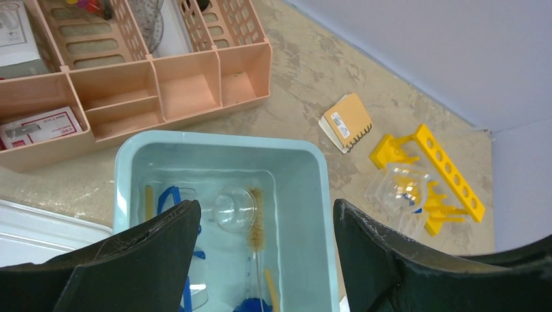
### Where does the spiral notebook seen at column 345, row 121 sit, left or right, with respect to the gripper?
Right.

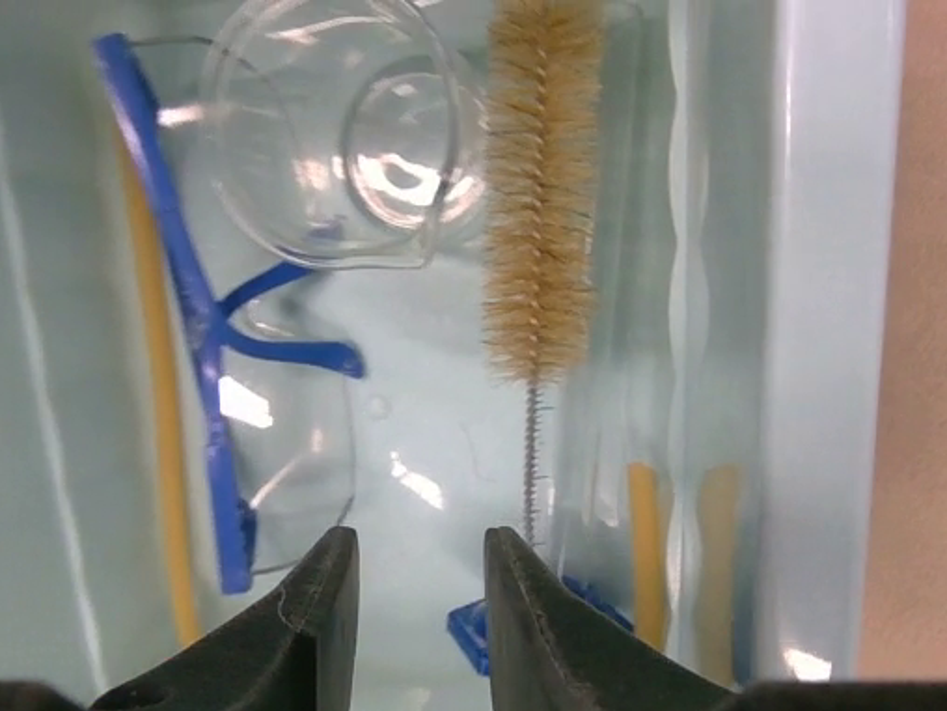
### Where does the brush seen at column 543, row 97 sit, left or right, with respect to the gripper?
Right.

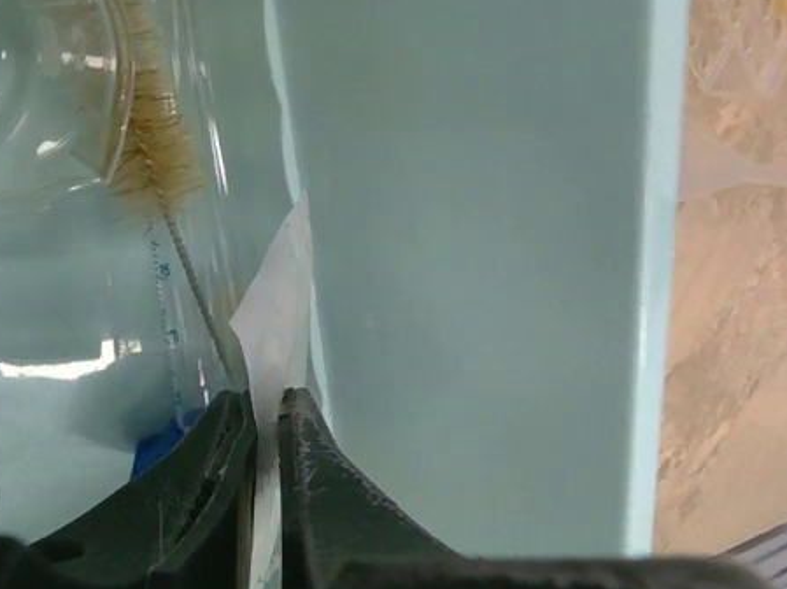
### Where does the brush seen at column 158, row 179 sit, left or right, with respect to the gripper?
Left.

